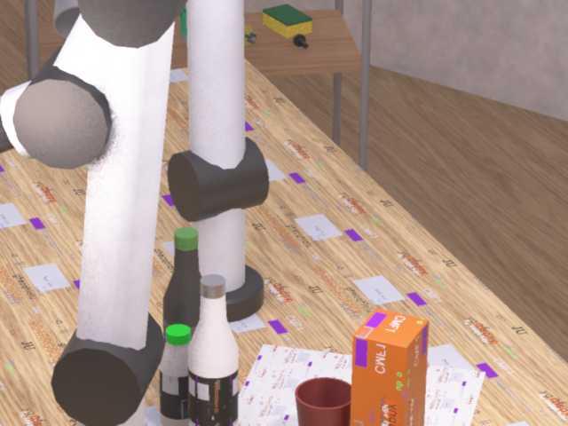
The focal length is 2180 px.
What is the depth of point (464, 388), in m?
2.79
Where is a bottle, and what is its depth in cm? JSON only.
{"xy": [175, 377], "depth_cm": 266.2}
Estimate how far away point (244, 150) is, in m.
2.88
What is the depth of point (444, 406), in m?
2.75
